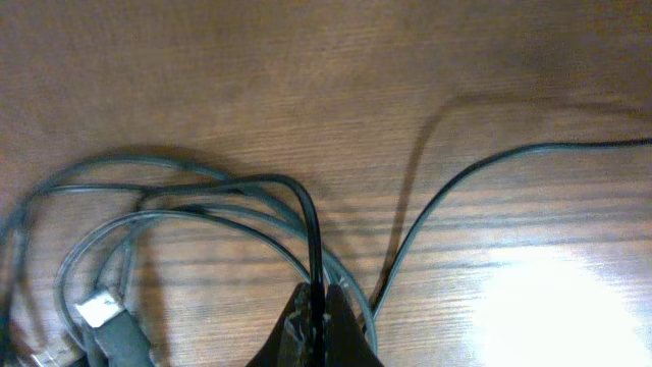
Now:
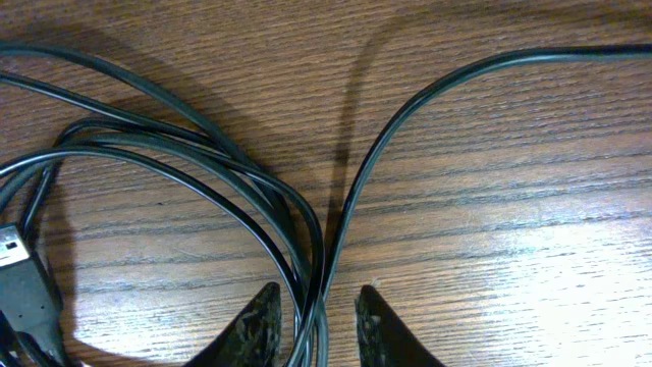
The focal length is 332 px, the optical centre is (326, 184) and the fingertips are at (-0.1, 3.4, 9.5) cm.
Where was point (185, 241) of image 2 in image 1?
[248, 271]
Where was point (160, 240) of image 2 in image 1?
[228, 271]
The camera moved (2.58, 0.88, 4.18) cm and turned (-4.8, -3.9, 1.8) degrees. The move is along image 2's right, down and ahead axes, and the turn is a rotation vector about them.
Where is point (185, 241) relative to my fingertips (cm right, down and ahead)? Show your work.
In image 1: (248, 271)
Lens distortion: small
Without the rotation = (248, 271) rotated by (4.8, 3.9, -1.8) degrees = (275, 243)
Parallax in x = 275 - 185 = 90 px
Pixels from centre = 275 - 326 = -51 px
Depth = (focal length * move right - pixels from centre * move ahead) / parallax = (332 * 2.58 - (-51) * 4.18) / 90 = (856.56 - (-213.18)) / 90 = 1069.74 / 90 = 11.9 cm
Right of the camera = (x - centre x) * depth / focal length = (185 - 326) * 11.9 / 332 = -5.1 cm
Down from the camera = (y - centre y) * depth / focal length = (241 - 184) * 11.9 / 332 = 2.0 cm
From the fingertips = (right, down, depth) - fingertips = (-5.1, 2.0, 11.9) - (-0.1, 3.4, 9.5) = (-5.0, -1.4, 2.4) cm
Between the fingers? no
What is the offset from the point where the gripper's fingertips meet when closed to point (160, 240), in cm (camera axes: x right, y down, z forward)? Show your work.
In image 1: (228, 271)
Lens distortion: small
Without the rotation = (228, 271) rotated by (4.8, 3.9, -1.8) degrees = (256, 243)
Parallax in x = 256 - 160 = 96 px
Pixels from centre = 256 - 326 = -70 px
Depth = (focal length * move right - pixels from centre * move ahead) / parallax = (332 * 2.58 - (-70) * 4.18) / 96 = (856.56 - (-292.6)) / 96 = 1149.16 / 96 = 12.0 cm
Right of the camera = (x - centre x) * depth / focal length = (160 - 326) * 12.0 / 332 = -6.0 cm
Down from the camera = (y - centre y) * depth / focal length = (240 - 184) * 12.0 / 332 = 2.0 cm
From the fingertips = (right, down, depth) - fingertips = (-6.0, 2.0, 12.0) - (-0.1, 3.4, 9.5) = (-5.9, -1.4, 2.5) cm
Between the fingers? no
